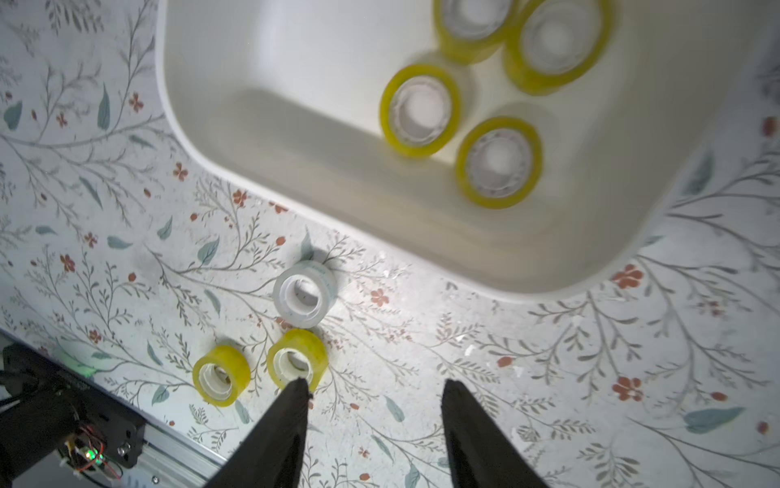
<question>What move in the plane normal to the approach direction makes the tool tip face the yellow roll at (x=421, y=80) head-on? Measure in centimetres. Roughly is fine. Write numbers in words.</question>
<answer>right: two centimetres, then up: nine centimetres</answer>
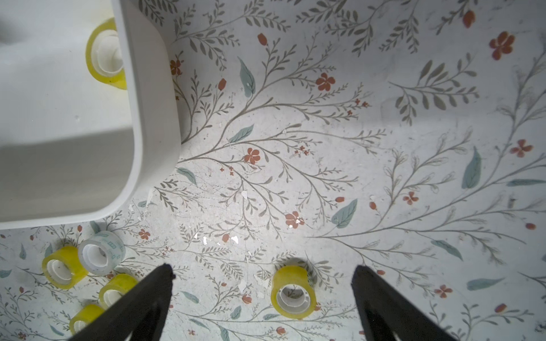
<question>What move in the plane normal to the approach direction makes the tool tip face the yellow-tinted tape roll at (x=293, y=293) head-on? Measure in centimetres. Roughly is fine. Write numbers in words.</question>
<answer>right: three centimetres, then down: thirteen centimetres</answer>
